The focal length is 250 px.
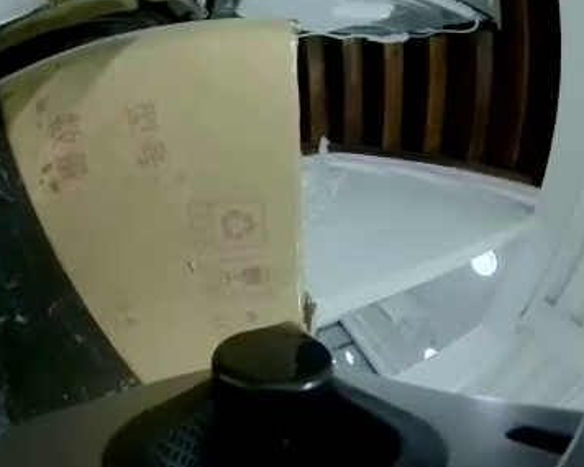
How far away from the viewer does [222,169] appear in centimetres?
20.4

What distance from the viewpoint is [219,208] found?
0.713ft

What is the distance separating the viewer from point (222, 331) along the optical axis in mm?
282

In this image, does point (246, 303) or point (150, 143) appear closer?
point (150, 143)

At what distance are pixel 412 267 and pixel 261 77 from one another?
77.6 centimetres

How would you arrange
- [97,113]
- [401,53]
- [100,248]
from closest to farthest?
[97,113], [100,248], [401,53]

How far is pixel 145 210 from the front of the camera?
20.0cm

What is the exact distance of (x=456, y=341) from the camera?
142.6 centimetres

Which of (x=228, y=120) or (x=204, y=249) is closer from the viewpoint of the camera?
(x=228, y=120)

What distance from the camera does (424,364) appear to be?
1304 mm

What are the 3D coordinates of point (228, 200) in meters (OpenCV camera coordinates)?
(-0.057, -0.030, 0.216)

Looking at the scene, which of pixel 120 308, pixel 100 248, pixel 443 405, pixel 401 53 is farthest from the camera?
pixel 401 53

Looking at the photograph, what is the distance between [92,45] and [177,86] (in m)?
0.093

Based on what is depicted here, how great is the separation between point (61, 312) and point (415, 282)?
94.0 cm

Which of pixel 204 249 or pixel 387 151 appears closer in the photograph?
pixel 204 249

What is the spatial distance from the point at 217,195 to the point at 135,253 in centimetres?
10.2

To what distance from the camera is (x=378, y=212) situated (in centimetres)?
116.9

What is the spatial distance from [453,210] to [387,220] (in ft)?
1.387

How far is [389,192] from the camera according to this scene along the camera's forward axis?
4.622ft

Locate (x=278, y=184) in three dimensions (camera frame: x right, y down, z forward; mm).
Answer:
(-12, -45, 222)

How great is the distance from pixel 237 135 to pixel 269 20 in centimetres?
10.9

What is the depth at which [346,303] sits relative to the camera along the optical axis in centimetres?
72.7

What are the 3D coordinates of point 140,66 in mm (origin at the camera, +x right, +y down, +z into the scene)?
(-117, -137, 155)
